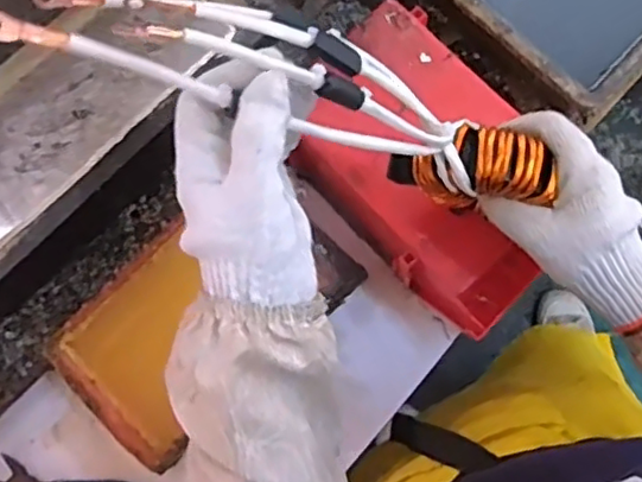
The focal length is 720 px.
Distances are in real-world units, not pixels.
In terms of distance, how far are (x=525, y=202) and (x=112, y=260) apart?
375 millimetres

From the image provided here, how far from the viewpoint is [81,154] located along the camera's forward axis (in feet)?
1.924

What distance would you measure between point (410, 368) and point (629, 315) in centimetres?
22.4

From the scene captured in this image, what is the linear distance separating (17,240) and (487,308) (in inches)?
14.43

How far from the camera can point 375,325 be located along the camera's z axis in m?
0.624

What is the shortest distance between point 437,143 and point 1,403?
0.438m

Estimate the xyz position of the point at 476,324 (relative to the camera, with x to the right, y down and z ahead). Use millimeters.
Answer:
(117, 60, 535)

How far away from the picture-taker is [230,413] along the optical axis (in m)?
0.344

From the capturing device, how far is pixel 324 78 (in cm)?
37.0

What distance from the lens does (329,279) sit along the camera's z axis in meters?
0.573

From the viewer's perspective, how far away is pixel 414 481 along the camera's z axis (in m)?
0.547

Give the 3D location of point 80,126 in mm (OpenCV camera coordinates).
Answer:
(-194, -95, 589)

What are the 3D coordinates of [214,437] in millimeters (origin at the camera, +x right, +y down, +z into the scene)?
(-49, 90, 354)

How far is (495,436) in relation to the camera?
0.537m

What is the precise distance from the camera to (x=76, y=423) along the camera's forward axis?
631 millimetres

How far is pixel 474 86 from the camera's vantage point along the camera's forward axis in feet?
1.786
